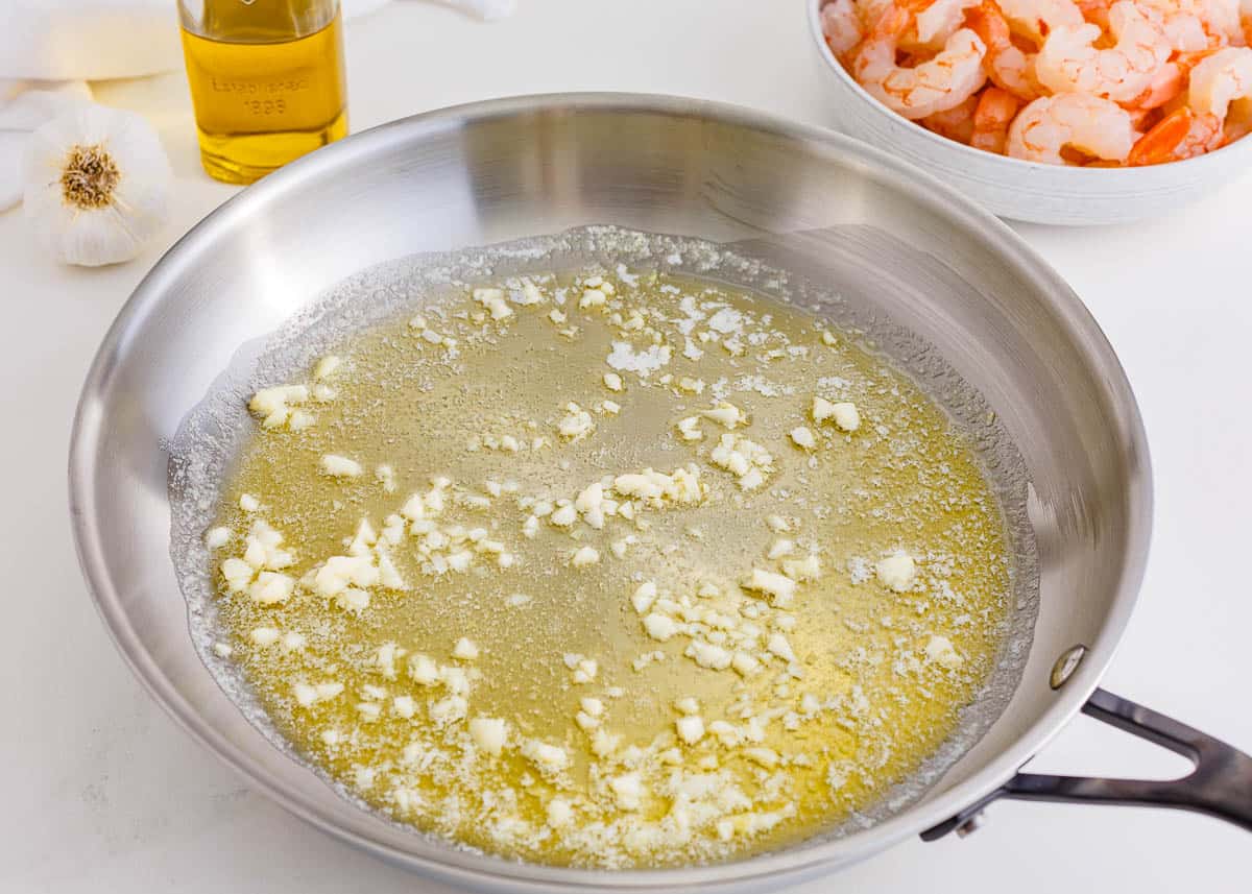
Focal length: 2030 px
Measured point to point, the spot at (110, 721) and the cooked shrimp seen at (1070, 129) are 0.421 m apart.
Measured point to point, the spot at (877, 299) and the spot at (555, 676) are 0.218 m apart.
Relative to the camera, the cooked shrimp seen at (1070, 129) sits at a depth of 0.785 m.
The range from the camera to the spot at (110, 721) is 0.642 m.
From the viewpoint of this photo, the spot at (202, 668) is 0.635 m away.
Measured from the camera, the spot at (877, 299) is 0.770 m away.
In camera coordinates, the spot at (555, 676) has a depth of 0.639 m.
